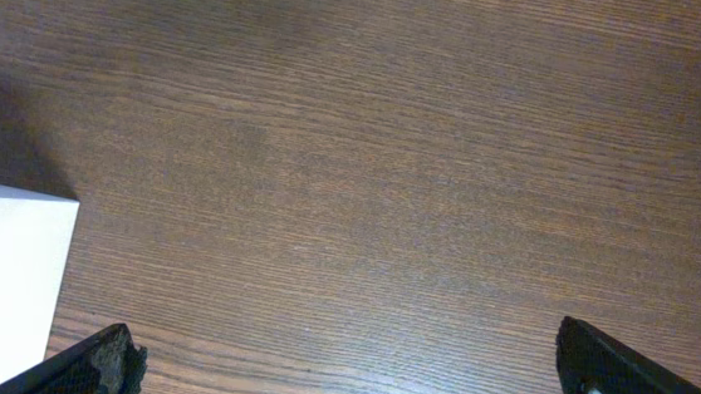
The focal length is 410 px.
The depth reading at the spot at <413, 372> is 0.261 m.
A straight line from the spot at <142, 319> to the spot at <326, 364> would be 0.119 m long.
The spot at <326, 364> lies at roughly 0.256 m from the camera.
